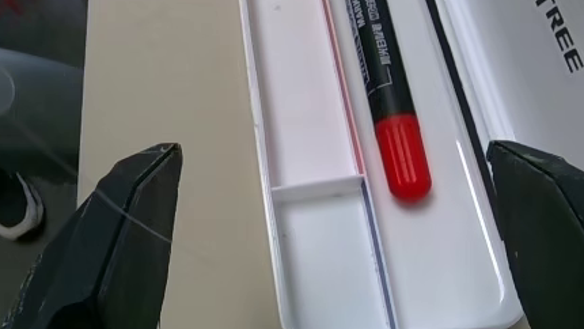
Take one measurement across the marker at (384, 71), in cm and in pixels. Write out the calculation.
Actual size ≈ 1.6 cm
Endpoints: (363, 77), (403, 67)
Apparent size = sqrt((403 - 363)^2 + (77 - 67)^2) = 41 px
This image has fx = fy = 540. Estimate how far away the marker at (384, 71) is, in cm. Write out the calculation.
Distance = focal length * actual size / apparent size = 540 * 1.6 / 41 = 21.1 cm
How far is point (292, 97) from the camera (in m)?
0.228
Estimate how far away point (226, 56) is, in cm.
24.3
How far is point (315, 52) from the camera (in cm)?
23.8
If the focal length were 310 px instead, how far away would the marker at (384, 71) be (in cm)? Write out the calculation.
Distance = focal length * actual size / apparent size = 310 * 1.6 / 41 = 12.1 cm
